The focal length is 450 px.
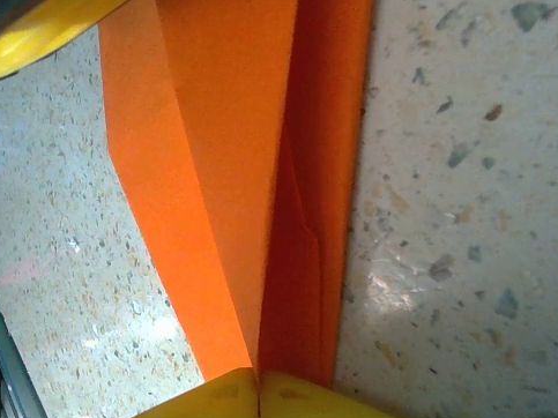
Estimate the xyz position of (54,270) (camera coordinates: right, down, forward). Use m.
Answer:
(-0.102, 0.028, 0.199)

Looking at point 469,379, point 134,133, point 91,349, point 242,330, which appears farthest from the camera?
point 91,349

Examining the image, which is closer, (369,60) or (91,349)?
(369,60)

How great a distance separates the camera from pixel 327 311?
0.269ft

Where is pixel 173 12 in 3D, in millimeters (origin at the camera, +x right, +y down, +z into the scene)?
(-25, -46, 106)

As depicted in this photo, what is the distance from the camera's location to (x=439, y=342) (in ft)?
0.223

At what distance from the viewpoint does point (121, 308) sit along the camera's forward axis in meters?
0.150

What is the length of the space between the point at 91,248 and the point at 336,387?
0.376ft

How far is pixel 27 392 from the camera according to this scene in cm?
27.6

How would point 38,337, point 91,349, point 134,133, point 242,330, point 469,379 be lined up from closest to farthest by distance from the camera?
1. point 469,379
2. point 242,330
3. point 134,133
4. point 91,349
5. point 38,337

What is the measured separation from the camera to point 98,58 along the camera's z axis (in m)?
0.144

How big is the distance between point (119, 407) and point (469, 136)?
0.153 metres

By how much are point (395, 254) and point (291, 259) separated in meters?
0.021

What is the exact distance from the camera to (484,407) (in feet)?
0.209

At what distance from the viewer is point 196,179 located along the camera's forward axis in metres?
0.107

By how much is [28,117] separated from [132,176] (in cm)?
11.0

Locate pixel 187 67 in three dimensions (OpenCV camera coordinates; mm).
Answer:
(-21, -33, 105)

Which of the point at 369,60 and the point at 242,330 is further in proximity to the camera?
the point at 242,330

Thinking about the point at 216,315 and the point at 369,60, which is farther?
the point at 216,315

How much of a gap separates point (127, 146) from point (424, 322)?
0.321 ft

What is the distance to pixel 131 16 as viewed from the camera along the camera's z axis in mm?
122

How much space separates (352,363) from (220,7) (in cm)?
7.5

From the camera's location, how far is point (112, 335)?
158 mm
